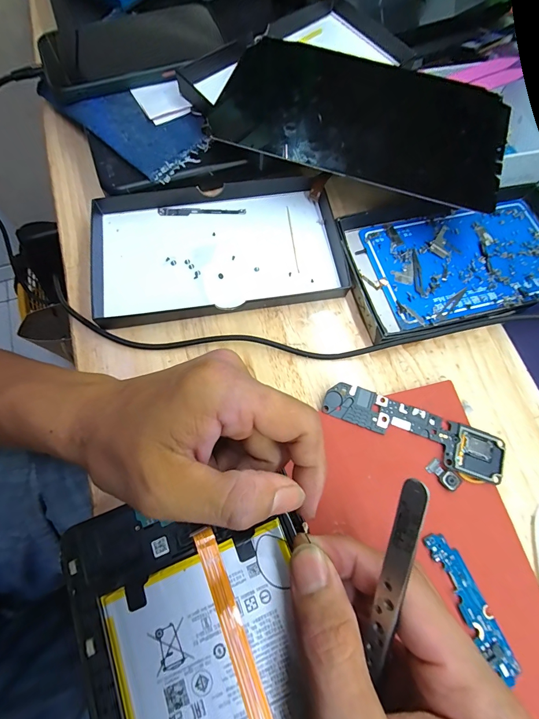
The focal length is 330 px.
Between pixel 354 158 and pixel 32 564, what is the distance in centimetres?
41.6

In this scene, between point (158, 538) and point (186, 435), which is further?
point (158, 538)

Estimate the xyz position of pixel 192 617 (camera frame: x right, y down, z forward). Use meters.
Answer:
(-0.039, 0.130, 0.166)

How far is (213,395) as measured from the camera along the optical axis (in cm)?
12.7

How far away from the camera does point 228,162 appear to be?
25.5cm

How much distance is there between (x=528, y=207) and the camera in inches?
10.67

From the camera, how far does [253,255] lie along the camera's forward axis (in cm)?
24.9

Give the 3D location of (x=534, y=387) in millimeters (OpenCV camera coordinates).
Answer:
(181, 19, 225)

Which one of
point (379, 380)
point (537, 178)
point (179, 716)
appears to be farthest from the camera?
point (537, 178)

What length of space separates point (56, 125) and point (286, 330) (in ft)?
0.896

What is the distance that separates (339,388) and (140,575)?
0.152 metres

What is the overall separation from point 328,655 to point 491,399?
18.5cm

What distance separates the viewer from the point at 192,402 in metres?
0.127

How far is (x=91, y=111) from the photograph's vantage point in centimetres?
26.3

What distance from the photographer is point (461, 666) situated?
106mm

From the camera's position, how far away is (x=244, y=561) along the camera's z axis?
0.573 ft

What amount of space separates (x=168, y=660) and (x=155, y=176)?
0.291 metres

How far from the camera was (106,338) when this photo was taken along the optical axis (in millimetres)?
227

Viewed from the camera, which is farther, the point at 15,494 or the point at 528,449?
the point at 15,494

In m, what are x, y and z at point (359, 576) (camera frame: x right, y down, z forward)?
(0.036, 0.087, 0.132)

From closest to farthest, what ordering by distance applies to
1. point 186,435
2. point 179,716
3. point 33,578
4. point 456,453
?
point 186,435 → point 179,716 → point 456,453 → point 33,578

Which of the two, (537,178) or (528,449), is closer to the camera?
(528,449)
